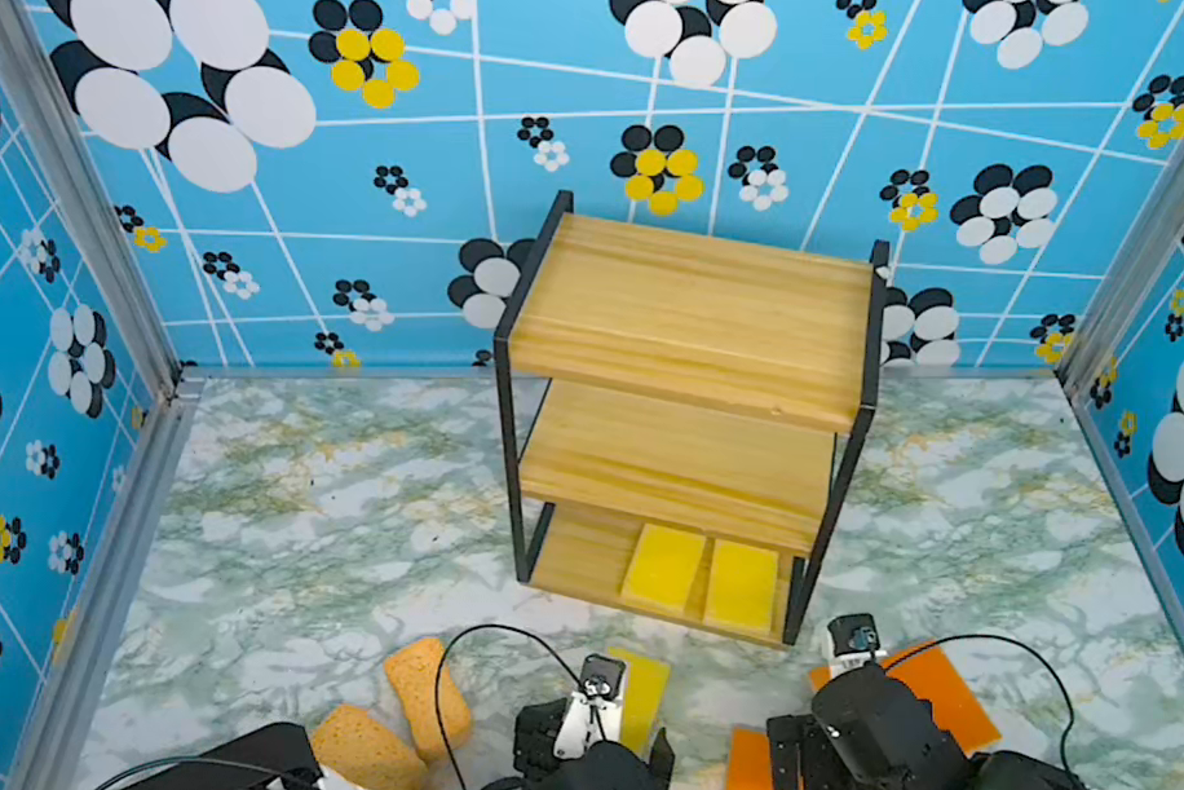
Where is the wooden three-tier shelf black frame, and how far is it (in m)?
(653, 376), 0.755 m
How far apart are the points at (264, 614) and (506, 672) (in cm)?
26.8
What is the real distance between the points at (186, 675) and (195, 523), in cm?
19.1
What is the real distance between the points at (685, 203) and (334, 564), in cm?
56.8
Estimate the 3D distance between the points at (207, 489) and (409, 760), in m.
0.44
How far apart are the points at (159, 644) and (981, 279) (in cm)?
102.4
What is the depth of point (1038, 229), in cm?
109.9
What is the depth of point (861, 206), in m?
1.09
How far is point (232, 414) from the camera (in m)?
1.19
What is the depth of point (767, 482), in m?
0.90
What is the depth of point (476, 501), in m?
1.11
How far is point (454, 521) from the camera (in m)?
1.08
